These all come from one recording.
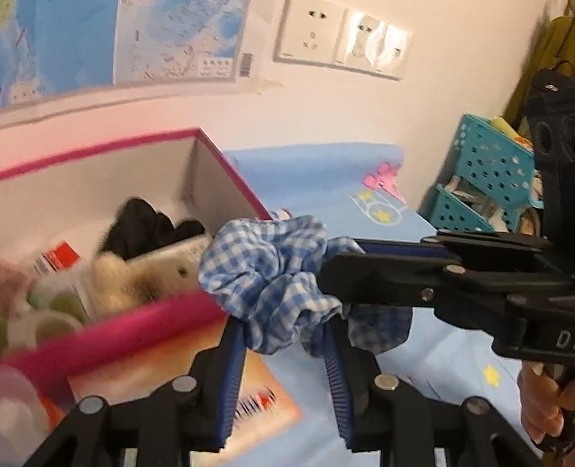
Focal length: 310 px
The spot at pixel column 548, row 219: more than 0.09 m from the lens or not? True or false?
true

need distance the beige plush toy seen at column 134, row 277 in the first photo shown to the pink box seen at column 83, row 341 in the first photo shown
~0.059 m

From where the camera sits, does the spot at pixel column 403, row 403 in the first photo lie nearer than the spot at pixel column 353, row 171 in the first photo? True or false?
true

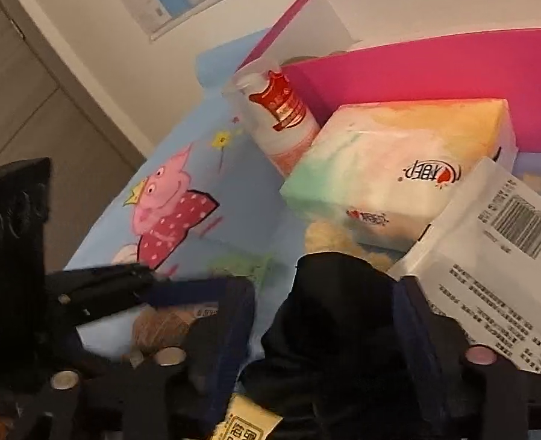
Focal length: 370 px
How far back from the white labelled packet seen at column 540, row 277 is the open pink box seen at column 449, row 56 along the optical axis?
~0.055 m

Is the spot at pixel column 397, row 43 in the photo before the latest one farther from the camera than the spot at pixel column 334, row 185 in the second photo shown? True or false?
true

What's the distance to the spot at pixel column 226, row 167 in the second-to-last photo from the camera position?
~0.265 m

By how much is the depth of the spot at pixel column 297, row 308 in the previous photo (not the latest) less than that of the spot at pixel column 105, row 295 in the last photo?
0.097 m

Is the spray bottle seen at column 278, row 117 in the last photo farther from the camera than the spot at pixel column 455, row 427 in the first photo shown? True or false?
true

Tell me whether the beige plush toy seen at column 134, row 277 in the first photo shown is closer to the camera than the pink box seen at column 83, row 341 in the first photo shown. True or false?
false

